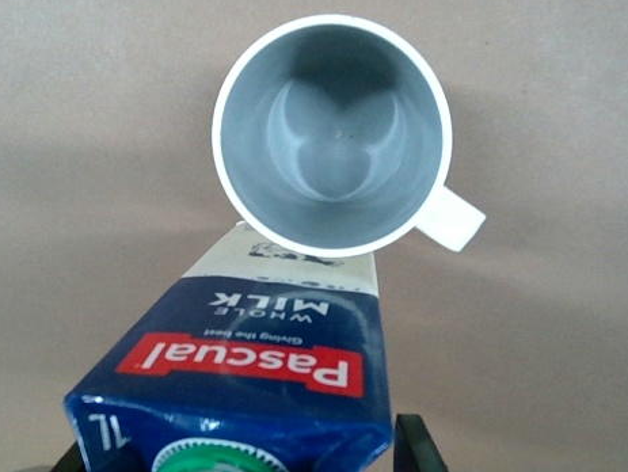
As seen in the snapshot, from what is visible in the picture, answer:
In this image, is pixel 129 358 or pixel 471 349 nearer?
pixel 129 358

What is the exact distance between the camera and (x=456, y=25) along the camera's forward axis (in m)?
0.261

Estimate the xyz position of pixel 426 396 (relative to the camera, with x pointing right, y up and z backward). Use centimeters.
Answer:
(6.5, -9.3, -30.4)

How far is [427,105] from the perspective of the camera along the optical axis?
19.6 cm

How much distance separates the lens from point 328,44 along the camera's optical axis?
21.1 cm

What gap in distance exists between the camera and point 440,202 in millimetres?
194

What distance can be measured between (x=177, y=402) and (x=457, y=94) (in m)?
0.216

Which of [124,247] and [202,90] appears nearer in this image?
[202,90]

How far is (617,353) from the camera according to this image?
0.291 meters

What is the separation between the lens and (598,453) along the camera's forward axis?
30.4cm

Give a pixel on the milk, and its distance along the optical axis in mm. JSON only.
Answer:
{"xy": [243, 387], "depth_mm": 115}

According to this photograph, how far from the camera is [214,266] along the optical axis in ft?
0.624

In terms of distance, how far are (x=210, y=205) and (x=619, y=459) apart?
27.5cm

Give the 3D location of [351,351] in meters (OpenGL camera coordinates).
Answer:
(0.010, -0.030, -0.134)

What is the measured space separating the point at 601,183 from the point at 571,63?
0.204 feet

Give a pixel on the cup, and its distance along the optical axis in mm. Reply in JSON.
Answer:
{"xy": [334, 137], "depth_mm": 276}

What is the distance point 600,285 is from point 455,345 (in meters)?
0.082

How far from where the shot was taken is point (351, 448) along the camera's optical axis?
0.106 metres

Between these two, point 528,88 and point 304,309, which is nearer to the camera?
point 304,309
